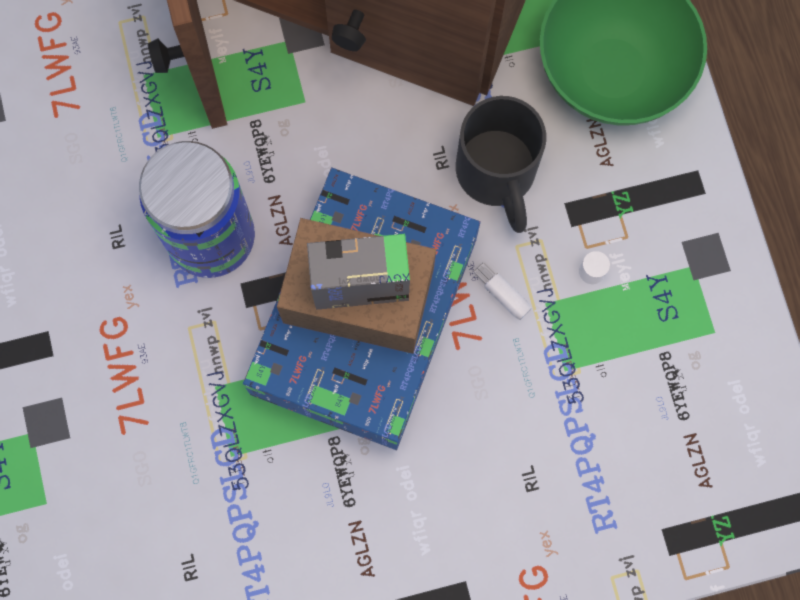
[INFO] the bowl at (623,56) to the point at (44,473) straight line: 60.4 centimeters
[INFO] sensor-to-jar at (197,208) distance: 96.8 centimeters
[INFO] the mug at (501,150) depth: 112.6 centimeters
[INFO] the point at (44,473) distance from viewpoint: 106.6 centimeters
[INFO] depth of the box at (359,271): 91.2 centimeters
